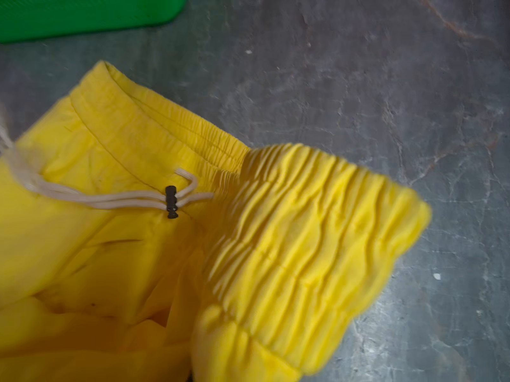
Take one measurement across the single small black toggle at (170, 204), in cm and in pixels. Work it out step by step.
True span ≈ 2.5 cm
Endpoints: (169, 185), (172, 218)
Span in pixels = √((172 − 169)² + (218 − 185)²) = 33 px
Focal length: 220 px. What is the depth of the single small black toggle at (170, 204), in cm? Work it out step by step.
Depth = focal length × true span / span in pixels = 220 × 2.5 / 33 = 16.7 cm
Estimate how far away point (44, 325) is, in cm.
14.4
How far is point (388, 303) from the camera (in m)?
0.17
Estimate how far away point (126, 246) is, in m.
0.18
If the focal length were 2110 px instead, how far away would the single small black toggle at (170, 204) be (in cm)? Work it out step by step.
Depth = focal length × true span / span in pixels = 2110 × 2.5 / 33 = 159.8 cm
